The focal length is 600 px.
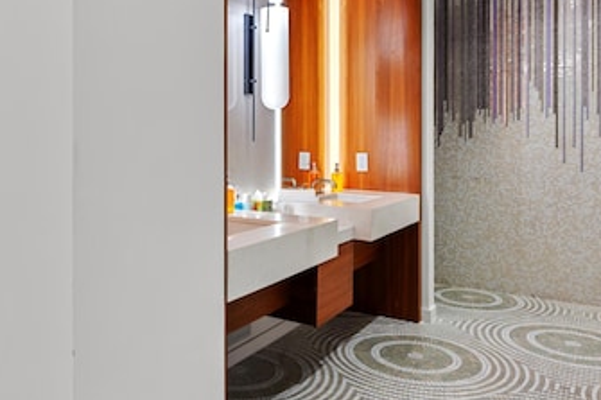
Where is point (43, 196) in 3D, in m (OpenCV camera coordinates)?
(-0.55, -0.01, 1.24)

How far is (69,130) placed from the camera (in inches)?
46.4

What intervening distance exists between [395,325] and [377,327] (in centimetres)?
12

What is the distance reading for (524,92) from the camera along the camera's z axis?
4.32m

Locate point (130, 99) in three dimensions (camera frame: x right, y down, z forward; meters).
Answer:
(-0.38, -0.23, 1.30)

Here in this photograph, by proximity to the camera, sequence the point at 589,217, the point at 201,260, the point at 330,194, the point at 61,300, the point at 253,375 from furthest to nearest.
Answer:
1. the point at 589,217
2. the point at 330,194
3. the point at 253,375
4. the point at 201,260
5. the point at 61,300

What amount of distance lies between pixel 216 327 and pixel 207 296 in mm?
111

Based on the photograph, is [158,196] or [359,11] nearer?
[158,196]

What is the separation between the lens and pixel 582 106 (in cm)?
419

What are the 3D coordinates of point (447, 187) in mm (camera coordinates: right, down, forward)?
(1069, -101, 4613)

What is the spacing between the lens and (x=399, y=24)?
11.8 ft

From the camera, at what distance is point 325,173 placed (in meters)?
3.82

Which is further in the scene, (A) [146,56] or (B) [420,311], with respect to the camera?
(B) [420,311]

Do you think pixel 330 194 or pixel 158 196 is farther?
pixel 330 194

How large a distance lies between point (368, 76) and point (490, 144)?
123cm

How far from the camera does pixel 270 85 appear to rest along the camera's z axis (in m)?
3.27

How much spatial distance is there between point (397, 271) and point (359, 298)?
34cm

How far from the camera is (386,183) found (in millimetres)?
3751

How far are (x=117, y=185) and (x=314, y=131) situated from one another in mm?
2549

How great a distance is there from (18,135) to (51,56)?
207 mm

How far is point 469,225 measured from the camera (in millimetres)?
4567

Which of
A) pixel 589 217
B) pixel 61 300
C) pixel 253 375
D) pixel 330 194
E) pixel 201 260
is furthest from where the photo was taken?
pixel 589 217

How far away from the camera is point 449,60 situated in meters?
4.53
